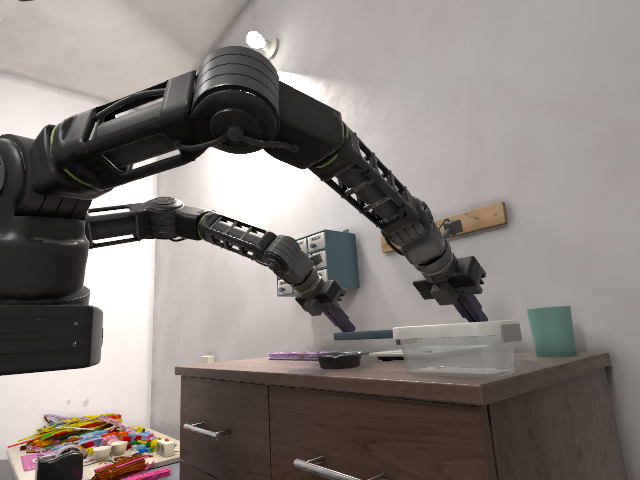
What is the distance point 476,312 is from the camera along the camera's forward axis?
2.409 ft

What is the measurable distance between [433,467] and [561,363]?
264 millimetres

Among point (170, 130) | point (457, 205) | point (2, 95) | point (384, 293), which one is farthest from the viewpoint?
point (2, 95)

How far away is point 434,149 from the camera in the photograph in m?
1.069

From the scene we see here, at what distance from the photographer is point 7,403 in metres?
2.073

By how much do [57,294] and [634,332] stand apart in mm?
912

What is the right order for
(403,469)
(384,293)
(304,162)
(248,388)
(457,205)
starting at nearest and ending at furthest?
1. (304,162)
2. (403,469)
3. (248,388)
4. (457,205)
5. (384,293)

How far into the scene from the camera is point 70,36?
2.123m

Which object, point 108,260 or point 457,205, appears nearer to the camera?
point 457,205

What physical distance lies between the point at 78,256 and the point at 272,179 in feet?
3.801

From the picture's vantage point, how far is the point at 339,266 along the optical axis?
1.192 metres

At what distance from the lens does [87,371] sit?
232.4cm

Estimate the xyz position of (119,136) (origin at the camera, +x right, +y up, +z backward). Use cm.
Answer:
(-21.9, 11.3, -44.5)

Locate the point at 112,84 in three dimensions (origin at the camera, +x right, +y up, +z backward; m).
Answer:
(-1.294, 0.970, -2.536)

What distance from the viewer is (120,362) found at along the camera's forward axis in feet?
8.010

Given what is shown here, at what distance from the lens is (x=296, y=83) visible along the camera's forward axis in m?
1.600

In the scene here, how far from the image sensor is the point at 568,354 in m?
0.698

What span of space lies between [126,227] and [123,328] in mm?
1808

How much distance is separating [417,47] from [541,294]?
0.747 metres

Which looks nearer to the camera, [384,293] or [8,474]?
[384,293]

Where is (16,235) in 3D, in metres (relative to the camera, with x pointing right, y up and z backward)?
(-0.366, 0.005, -0.490)

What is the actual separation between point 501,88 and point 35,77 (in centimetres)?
265.8

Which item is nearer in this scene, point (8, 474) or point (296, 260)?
point (296, 260)
